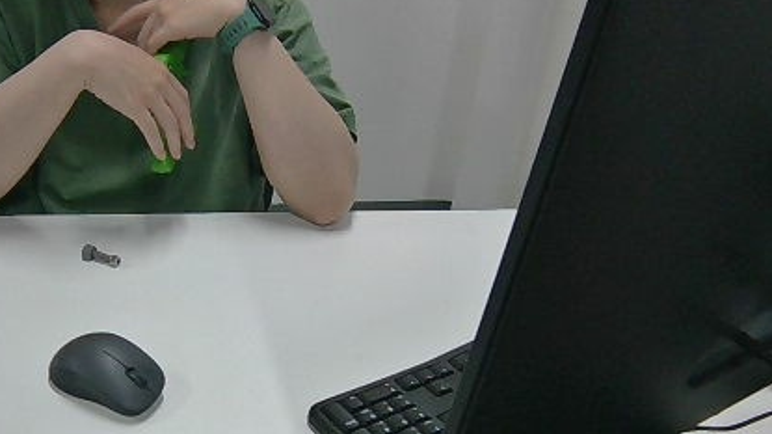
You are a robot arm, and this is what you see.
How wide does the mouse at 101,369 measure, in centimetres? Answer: 6 centimetres
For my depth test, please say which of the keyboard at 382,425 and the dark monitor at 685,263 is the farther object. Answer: the keyboard
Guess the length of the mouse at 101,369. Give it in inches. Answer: 4 inches
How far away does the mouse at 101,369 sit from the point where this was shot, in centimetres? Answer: 73 centimetres
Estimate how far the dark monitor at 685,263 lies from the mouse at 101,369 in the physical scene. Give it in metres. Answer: 0.47 metres
